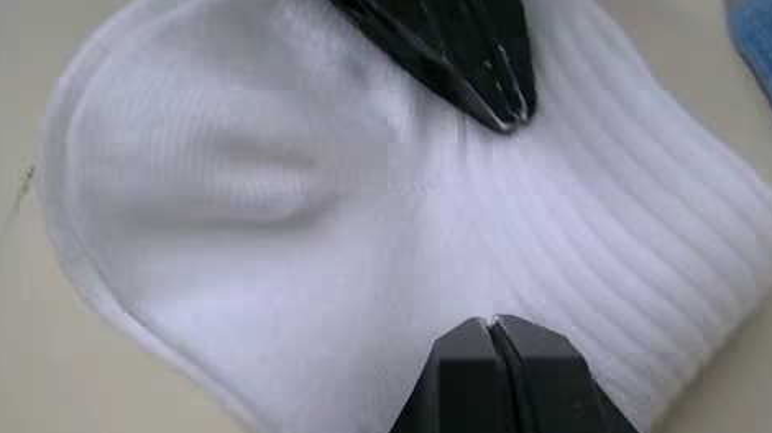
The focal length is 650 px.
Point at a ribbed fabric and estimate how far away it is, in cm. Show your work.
Location: (266, 204)
Edges: (195, 377), (617, 28)
Size in pixels = √((617 − 195)² + (377 − 28)²) = 548 px
Physical size ≈ 9.8 cm
Distance = focal length × physical size / size in pixels = 650 × 9.8 / 548 = 11.6 cm
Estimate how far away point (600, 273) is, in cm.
10.2
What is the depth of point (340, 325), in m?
0.104
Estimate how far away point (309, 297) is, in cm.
10.6
